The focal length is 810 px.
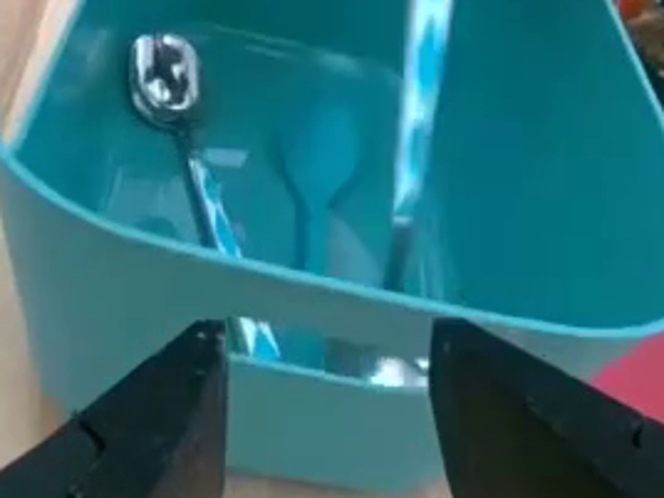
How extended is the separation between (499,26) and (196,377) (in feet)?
1.052

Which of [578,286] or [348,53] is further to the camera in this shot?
[348,53]

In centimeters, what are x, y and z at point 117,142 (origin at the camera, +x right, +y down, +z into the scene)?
(-9.4, -4.7, 34.1)

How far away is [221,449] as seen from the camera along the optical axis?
0.094 meters

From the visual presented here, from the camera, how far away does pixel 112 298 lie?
181mm

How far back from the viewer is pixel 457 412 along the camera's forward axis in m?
0.097

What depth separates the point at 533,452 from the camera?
78mm

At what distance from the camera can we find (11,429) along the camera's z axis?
0.802ft

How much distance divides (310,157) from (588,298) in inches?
6.32

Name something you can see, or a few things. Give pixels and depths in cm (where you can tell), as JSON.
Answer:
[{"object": "teal bin", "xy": [541, 234], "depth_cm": 29.2}, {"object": "blue-handled utensil", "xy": [417, 85]}]

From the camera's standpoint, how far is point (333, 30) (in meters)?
0.420

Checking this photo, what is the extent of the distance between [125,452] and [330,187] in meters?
0.301

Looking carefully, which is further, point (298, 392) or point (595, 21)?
point (595, 21)

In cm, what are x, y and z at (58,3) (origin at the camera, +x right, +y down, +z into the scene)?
(-14.3, -12.8, 39.8)

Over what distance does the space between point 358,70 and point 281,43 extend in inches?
1.72

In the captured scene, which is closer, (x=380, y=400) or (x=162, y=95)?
(x=380, y=400)

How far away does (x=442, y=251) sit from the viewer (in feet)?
1.163

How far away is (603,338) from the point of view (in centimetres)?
17.8
